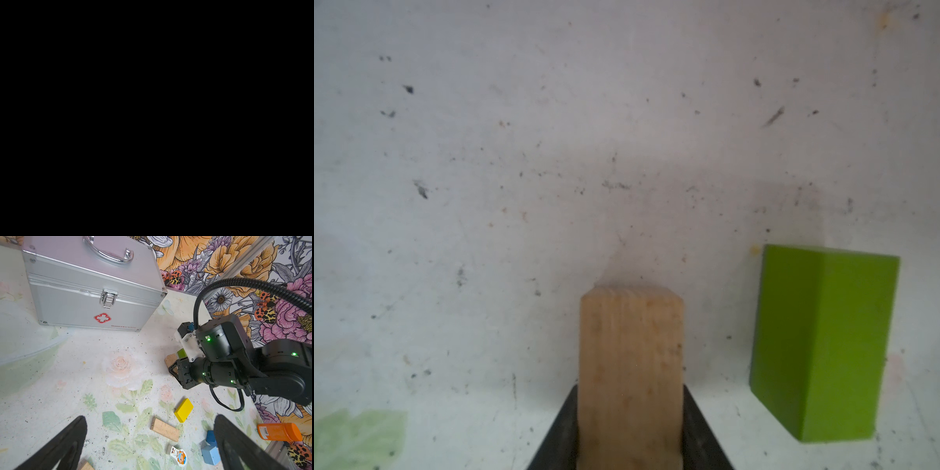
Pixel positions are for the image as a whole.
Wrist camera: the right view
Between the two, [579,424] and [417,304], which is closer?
[579,424]

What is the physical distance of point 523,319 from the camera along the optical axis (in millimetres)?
99

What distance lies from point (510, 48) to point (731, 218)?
9.9cm

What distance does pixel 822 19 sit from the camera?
0.352 ft

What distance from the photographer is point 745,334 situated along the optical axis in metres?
0.109

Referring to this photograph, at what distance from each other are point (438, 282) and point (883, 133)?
187mm

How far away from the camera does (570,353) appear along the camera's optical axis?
10.1cm

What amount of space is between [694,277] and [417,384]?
0.111m

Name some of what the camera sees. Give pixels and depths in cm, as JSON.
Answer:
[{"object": "tan block", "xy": [630, 366], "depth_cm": 7.3}]

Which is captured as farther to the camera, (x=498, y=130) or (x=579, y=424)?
(x=498, y=130)

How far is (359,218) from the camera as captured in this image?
90 mm

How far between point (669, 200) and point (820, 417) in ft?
0.281

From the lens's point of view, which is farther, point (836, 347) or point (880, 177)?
point (880, 177)

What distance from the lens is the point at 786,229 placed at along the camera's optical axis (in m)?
0.110

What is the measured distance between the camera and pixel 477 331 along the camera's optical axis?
0.317ft

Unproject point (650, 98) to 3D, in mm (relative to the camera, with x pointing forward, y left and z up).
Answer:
(100, -9, 47)

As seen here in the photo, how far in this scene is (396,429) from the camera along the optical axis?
95 mm

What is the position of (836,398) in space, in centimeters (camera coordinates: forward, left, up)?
(8.4, -6.9, -5.0)
